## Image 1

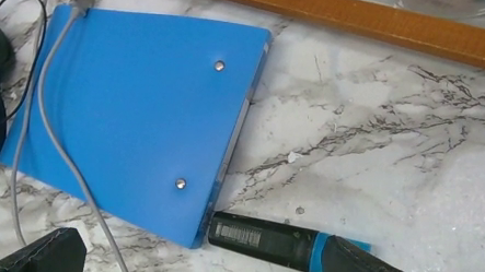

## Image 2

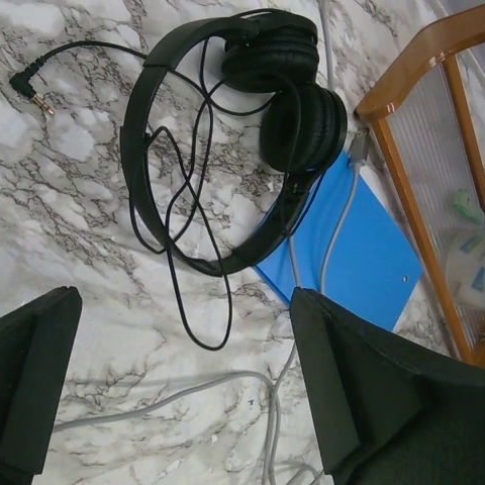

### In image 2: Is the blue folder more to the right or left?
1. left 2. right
2. right

